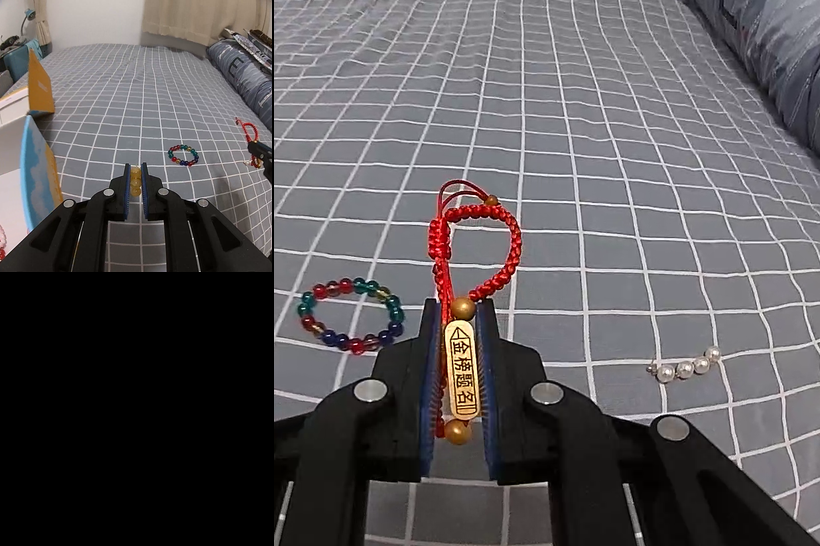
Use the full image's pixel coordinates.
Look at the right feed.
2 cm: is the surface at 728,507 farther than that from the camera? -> yes
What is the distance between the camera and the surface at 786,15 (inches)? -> Close to 18.0 in.
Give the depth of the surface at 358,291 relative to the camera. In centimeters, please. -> Close to 25.4 cm.
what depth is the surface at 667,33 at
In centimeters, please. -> 66.9 cm or so.
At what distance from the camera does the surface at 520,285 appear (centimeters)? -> 28.2 cm, roughly.
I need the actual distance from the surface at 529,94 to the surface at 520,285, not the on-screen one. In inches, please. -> About 11.5 in, straight-line.
